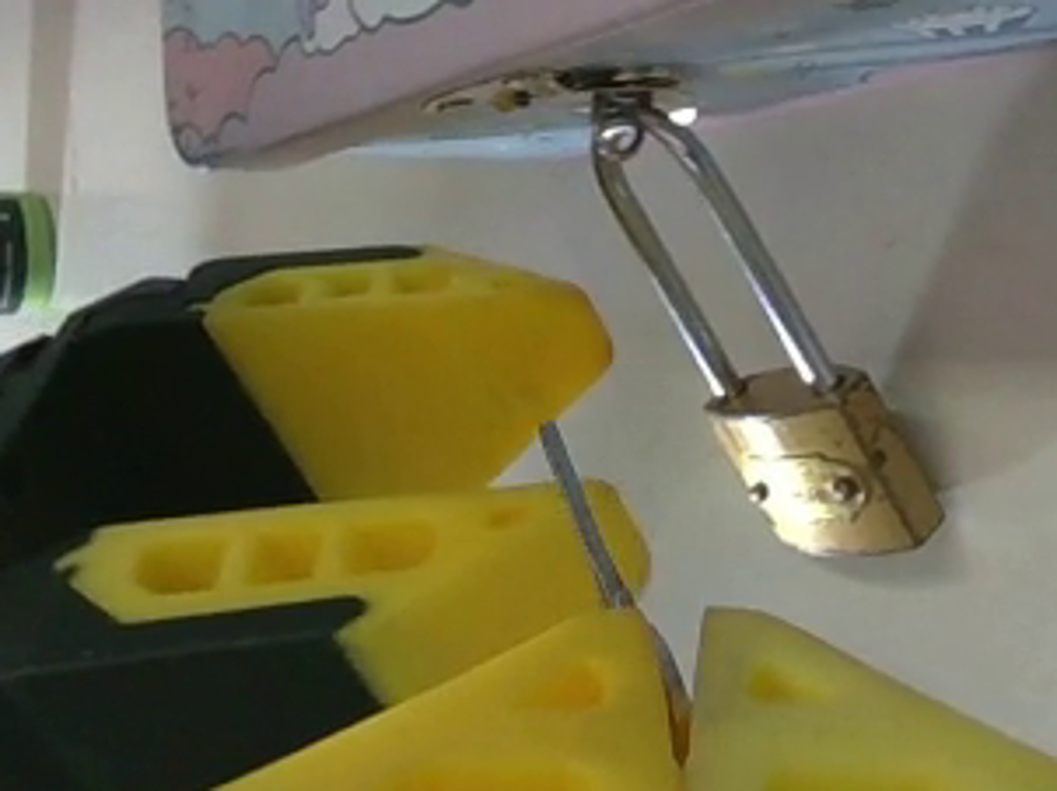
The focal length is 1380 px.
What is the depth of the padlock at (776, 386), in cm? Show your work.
Physical size ≈ 7.5 cm
Edges: (595, 114), (886, 551)
Size in pixels = √((886 − 595)² + (551 − 114)²) = 525 px
Depth = focal length × physical size ÷ size in pixels = 1380 × 7.5 ÷ 525 = 19.7 cm
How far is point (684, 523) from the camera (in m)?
0.25
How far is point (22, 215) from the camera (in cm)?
54.4
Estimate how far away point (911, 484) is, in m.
0.20
